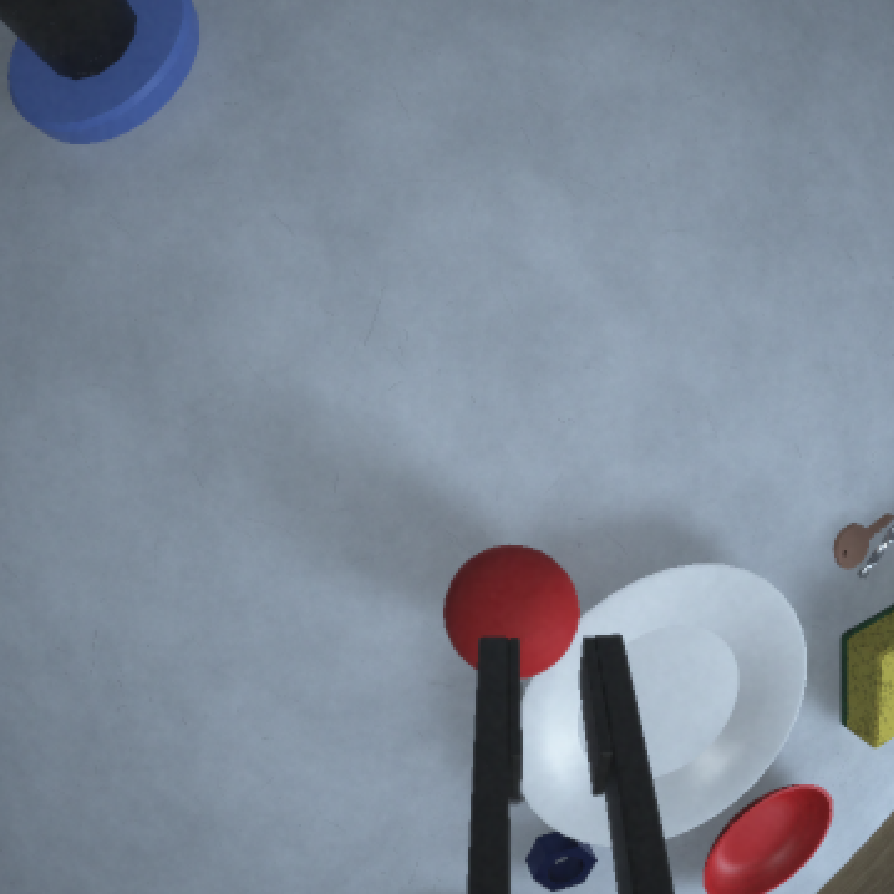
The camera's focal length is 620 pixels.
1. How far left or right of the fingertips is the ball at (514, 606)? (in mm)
The arm's lateral step to align the jaws with the ball at (514, 606) is 7 mm left.
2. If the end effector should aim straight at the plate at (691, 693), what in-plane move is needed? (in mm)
Depth aside, aligning with the plate at (691, 693) needs a move of 88 mm right and 136 mm down.
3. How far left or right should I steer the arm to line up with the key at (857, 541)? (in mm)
In the left-right direction, the key at (857, 541) is displaced from the claw by 190 mm right.
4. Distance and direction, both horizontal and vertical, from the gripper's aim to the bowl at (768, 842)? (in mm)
The in-plane displacement between the gripper axis and the bowl at (768, 842) amounts to 169 mm right and 272 mm down.
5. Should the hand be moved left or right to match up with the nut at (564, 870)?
Measured against the claw, the nut at (564, 870) lies right.
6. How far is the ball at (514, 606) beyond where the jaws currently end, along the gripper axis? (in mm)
Along where the gripper points, the separation between its tips and the ball at (514, 606) is 69 mm.
